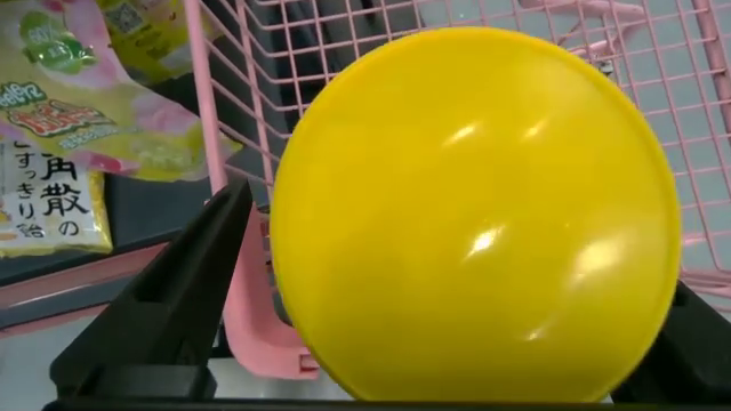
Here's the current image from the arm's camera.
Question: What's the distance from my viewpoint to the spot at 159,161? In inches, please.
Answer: around 13.2 in

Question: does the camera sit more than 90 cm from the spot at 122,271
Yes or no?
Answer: no

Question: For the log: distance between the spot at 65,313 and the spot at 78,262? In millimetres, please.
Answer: around 653 mm

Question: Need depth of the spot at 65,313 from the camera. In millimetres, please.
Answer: around 883 mm

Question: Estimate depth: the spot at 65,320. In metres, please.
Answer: around 0.906 m

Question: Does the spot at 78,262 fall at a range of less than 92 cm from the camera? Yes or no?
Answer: yes

